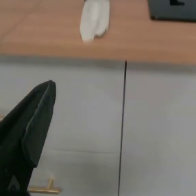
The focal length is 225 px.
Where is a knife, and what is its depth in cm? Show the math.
Position in the image: (94, 12)
Edges: (82, 8), (109, 12)
Apparent size = √((109 − 82)² + (12 − 8)²) = 27 px
Actual size ≈ 3.8 cm
Depth = focal length × actual size / apparent size = 225 × 3.8 / 27 = 31.7 cm
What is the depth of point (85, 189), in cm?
59.3
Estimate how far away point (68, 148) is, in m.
0.46
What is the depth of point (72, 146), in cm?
45.4
